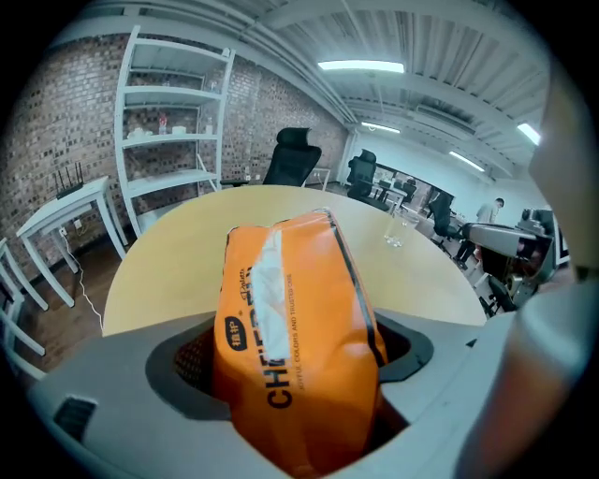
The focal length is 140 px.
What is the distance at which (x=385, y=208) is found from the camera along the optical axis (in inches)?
71.69

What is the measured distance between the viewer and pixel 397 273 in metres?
0.28

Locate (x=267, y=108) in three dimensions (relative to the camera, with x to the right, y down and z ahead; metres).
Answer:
(-0.561, -2.239, 1.935)

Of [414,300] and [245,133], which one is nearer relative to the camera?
[414,300]

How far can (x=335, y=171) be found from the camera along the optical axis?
221.98 inches

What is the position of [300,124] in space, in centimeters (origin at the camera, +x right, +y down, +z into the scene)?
(3.2, -261.4, 278.4)

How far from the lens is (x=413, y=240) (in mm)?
445

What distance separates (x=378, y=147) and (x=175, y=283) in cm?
642.7

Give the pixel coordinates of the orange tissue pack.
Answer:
[290, 327]

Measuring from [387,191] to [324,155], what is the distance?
3.04 meters

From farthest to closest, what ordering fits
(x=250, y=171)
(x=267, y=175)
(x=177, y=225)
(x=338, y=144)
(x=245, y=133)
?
1. (x=338, y=144)
2. (x=250, y=171)
3. (x=245, y=133)
4. (x=267, y=175)
5. (x=177, y=225)

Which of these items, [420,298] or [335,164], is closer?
[420,298]

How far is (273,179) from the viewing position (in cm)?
111.9

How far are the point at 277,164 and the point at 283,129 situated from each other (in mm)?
290

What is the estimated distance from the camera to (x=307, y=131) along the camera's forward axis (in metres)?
0.83

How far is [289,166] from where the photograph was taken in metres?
1.01

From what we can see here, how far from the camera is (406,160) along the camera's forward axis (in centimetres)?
412.5

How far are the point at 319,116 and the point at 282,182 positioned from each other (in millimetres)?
3604
